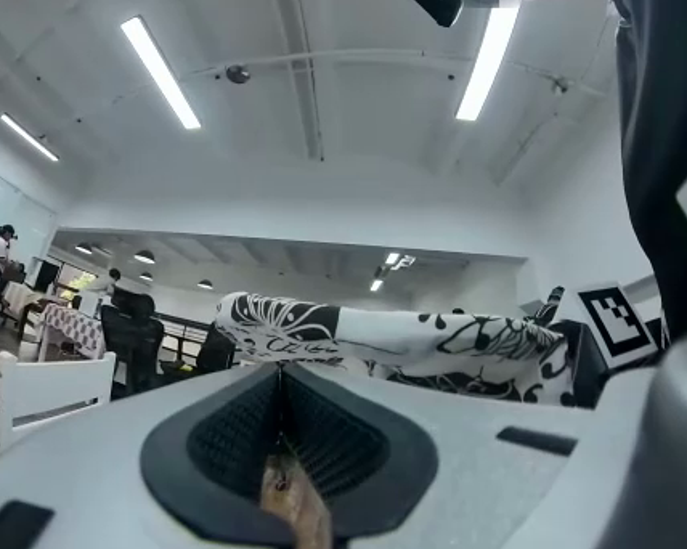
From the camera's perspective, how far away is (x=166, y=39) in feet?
4.522

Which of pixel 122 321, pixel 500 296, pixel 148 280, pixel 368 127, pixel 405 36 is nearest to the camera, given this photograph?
pixel 122 321

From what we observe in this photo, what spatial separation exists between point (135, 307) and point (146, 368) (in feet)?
1.542

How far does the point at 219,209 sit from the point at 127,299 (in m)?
2.169

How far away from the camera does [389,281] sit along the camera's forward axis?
6.209 meters

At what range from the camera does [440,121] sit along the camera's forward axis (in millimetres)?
2566

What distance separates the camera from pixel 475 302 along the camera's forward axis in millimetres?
4428

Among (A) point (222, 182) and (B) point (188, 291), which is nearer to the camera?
(A) point (222, 182)

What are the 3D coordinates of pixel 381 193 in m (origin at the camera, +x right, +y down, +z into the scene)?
(0.513, -1.034, 3.088)

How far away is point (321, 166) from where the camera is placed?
316.1 cm

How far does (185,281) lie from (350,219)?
4937 millimetres

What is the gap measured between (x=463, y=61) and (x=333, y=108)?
1.455m

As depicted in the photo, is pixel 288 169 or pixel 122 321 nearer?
pixel 122 321

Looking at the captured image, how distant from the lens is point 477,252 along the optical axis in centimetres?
294.0

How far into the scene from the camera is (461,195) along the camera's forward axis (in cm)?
310.6

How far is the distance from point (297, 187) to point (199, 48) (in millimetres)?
2068

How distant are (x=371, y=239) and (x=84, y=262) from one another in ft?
24.697

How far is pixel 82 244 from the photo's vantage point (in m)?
3.783

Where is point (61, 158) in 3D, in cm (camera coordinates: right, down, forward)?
(-561.0, -230.6, 245.4)

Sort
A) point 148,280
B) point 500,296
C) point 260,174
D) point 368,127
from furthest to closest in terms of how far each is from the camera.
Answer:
point 148,280, point 500,296, point 260,174, point 368,127

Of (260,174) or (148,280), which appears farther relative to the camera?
(148,280)

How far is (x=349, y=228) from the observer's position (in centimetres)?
295.8

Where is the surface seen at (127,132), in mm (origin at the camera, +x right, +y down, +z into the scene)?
(-3348, -2272, 2464)
